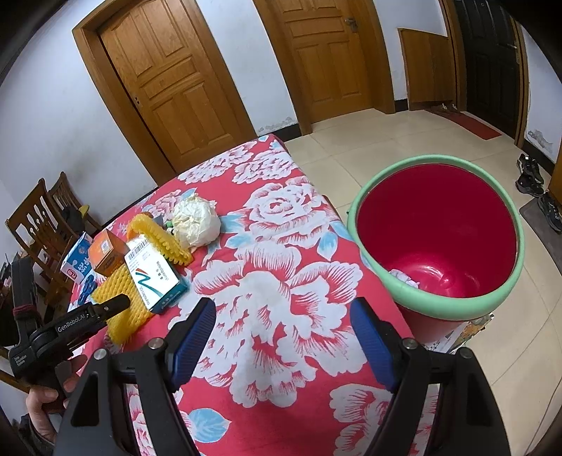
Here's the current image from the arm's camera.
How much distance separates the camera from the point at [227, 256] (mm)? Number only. 224
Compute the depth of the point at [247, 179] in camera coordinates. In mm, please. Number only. 320
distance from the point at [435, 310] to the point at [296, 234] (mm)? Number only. 150
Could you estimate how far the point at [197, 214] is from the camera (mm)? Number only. 224
